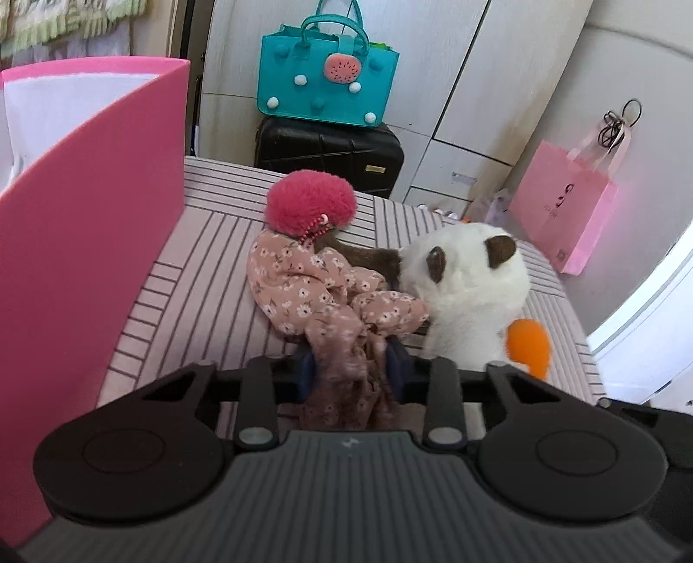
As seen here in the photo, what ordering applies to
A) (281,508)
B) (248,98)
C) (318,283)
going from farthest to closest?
(248,98) → (318,283) → (281,508)

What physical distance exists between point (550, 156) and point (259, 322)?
900mm

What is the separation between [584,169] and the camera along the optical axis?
63.5 centimetres

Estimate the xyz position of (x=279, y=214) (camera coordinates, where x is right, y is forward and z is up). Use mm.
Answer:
(-46, 209, 36)

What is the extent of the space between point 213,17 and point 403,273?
2.826 feet

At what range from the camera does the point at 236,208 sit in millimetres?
234

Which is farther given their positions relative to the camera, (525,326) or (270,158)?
(270,158)

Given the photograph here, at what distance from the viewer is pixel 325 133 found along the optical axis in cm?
69.3

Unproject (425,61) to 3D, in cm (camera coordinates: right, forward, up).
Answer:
(21.2, 75.0, 57.4)

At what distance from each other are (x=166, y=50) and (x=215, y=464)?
1.117 meters

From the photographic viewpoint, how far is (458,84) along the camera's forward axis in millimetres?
801

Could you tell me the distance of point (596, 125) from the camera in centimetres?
60.2

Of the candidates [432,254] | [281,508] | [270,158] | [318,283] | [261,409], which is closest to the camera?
[281,508]

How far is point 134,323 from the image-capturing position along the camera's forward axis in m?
0.147

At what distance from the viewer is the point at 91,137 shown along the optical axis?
0.080 meters

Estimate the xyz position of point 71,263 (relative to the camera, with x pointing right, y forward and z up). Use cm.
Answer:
(-10.2, 8.6, 0.1)

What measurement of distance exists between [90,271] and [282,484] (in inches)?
4.58

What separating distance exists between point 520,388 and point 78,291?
15.9cm

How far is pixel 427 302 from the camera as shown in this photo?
177 mm

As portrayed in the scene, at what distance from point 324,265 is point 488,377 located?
0.098 m

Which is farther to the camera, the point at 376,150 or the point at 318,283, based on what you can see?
the point at 376,150

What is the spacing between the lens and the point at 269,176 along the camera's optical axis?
27.5cm

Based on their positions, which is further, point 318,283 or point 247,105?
point 247,105
